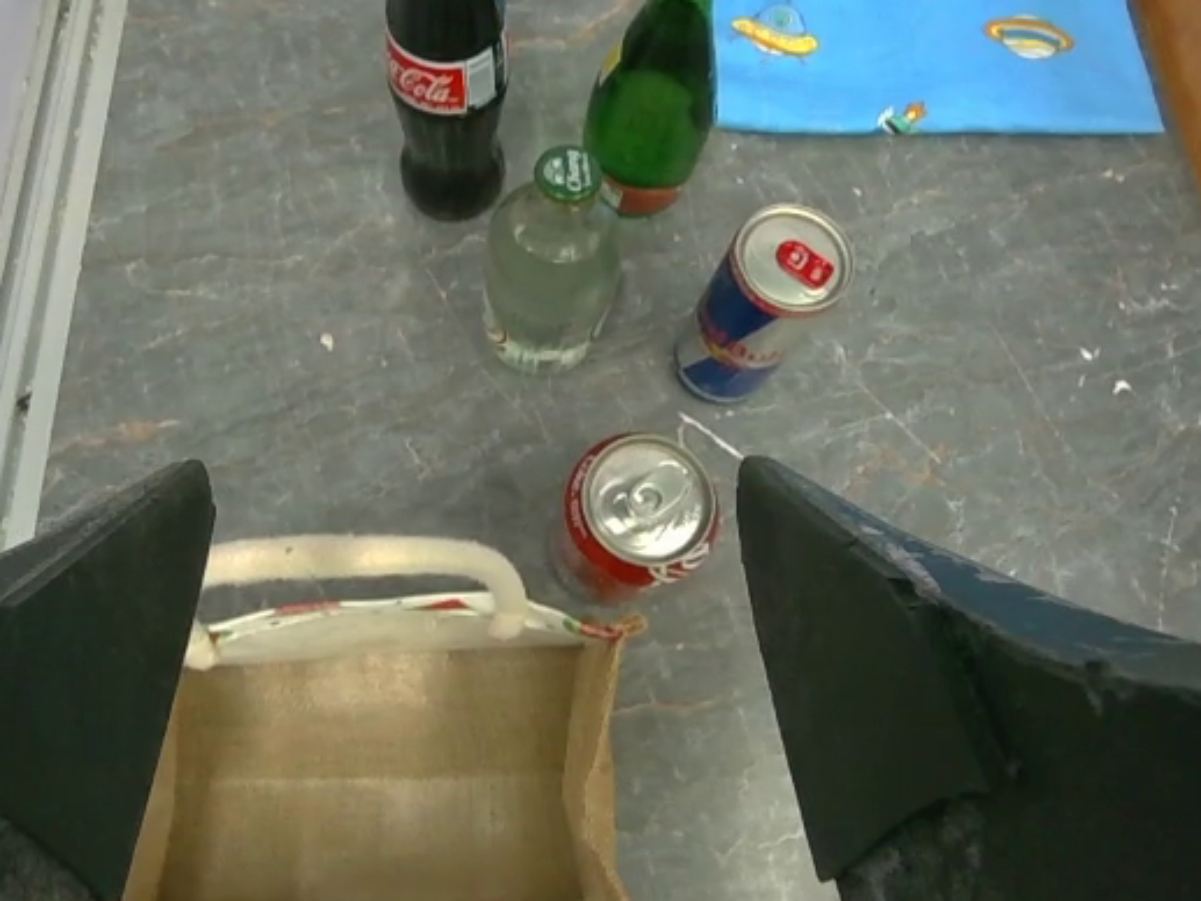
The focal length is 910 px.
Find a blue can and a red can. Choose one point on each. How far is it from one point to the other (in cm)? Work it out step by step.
Blue can: pixel (765, 300), depth ≈ 38.5 cm
Red can: pixel (637, 521), depth ≈ 36.7 cm
Offset in the image plane ≈ 10.7 cm
Depth offset = 38.5 − 36.7 = 1.8 cm
Total distance = √(offset in the image plane² + depth offset²) = √(10.7² + 1.8²) = 10.9 cm
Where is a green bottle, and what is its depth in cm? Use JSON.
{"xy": [656, 87], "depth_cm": 44.3}
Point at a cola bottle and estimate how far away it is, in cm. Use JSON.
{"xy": [449, 56], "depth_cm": 40.5}
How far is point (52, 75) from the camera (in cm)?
61.6
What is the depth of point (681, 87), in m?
0.442
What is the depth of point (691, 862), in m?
0.422
